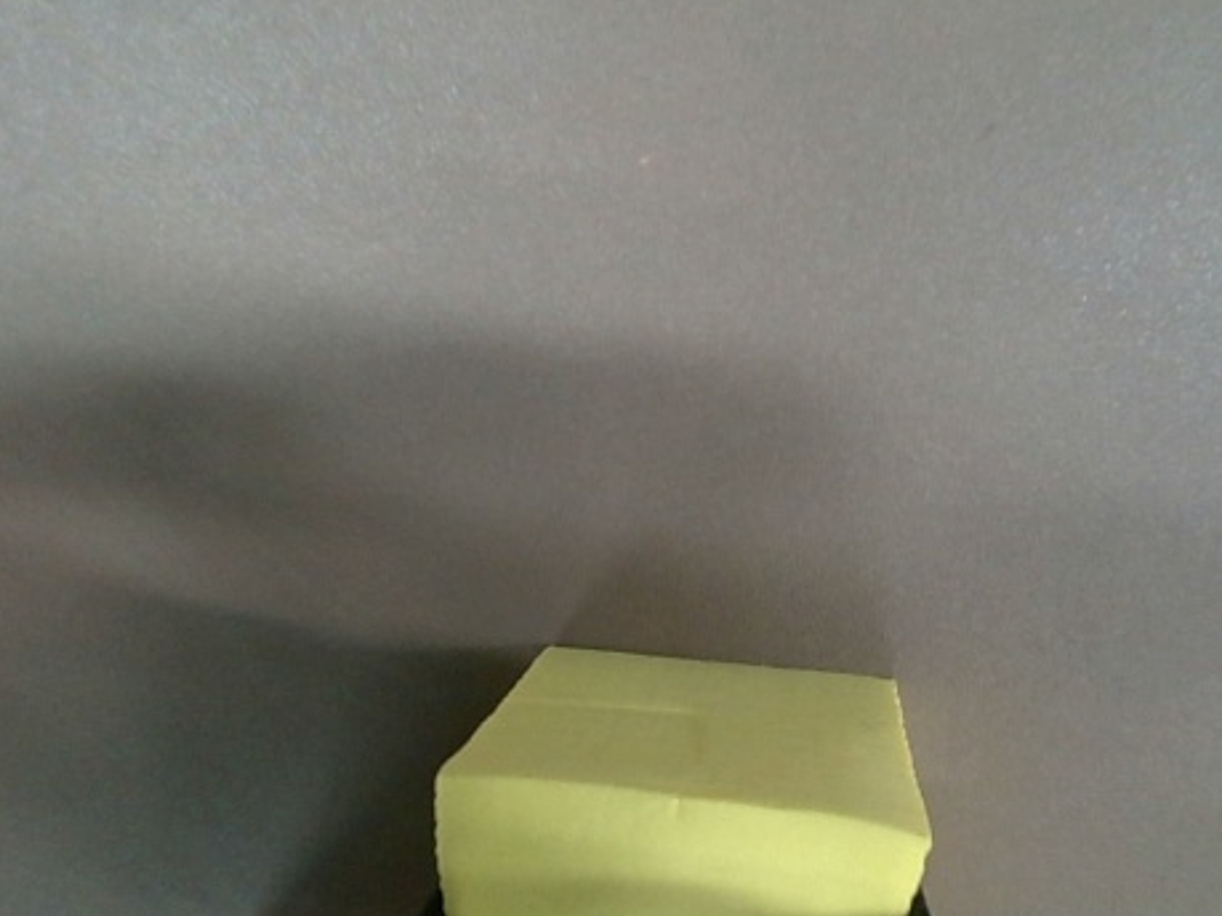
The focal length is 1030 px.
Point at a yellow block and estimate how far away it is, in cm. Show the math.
Pixel: (680, 845)
Edge pixels: (448, 906), (906, 906)
Apparent span = 906 - 448 = 458 px
Physical span ≈ 5.7 cm
Distance from the camera = focal length × physical span / apparent span = 1030 × 5.7 / 458 = 12.8 cm
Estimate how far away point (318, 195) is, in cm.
17.4
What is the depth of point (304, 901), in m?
0.199
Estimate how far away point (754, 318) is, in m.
0.172
